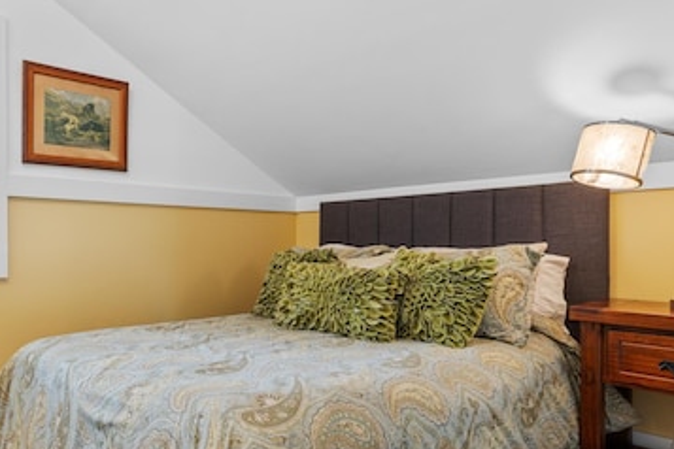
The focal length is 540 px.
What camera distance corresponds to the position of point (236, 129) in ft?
10.1

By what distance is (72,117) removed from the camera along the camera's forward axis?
8.12 ft

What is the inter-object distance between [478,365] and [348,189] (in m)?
1.80

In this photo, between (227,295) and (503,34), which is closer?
(503,34)

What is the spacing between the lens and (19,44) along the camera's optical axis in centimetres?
231

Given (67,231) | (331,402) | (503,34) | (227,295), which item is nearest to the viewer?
(331,402)

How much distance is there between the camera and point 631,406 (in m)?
2.39

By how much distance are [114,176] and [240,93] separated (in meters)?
0.78

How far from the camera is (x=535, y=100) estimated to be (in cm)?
234

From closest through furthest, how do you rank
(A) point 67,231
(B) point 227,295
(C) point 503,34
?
(C) point 503,34
(A) point 67,231
(B) point 227,295

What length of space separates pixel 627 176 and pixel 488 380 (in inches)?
33.1

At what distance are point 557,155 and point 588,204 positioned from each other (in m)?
0.25

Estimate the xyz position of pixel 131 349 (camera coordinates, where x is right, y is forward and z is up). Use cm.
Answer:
(-68, 168, -41)

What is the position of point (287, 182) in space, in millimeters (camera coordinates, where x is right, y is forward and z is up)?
(-338, 3532, 272)

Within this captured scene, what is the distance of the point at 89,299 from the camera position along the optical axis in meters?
2.51

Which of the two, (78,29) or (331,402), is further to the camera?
(78,29)

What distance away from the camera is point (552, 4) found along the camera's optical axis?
1.90 m

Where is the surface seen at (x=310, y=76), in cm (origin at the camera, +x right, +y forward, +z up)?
(-14, 253, 67)

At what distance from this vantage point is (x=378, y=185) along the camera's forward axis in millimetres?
3307

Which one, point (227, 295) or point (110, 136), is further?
point (227, 295)

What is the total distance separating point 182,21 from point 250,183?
1178mm

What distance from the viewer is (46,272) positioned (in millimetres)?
2358

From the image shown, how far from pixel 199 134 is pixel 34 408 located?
1850 millimetres
